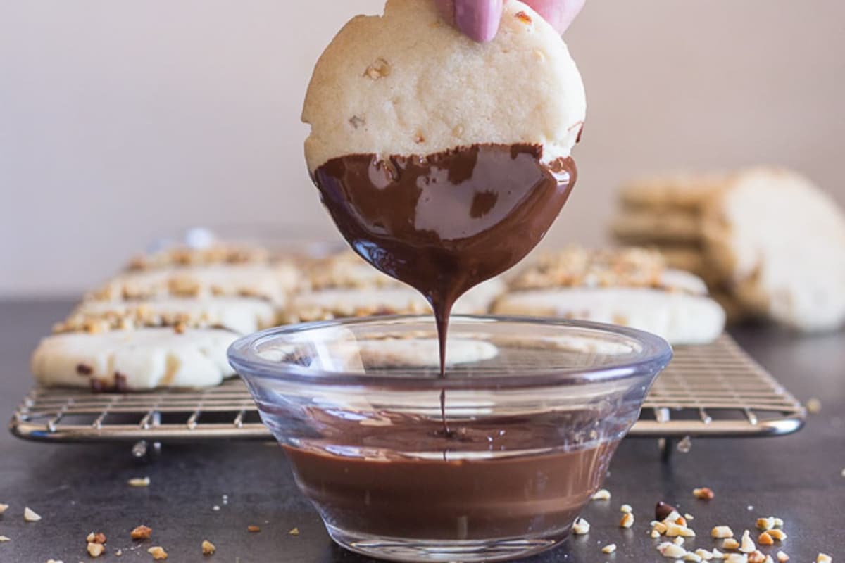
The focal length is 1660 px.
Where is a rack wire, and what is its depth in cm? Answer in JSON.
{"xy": [234, 412], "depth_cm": 45.8}
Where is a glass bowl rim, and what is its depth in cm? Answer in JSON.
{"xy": [541, 376], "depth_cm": 33.9}
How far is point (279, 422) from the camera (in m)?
0.361
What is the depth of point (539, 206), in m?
0.355
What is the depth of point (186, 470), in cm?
42.8
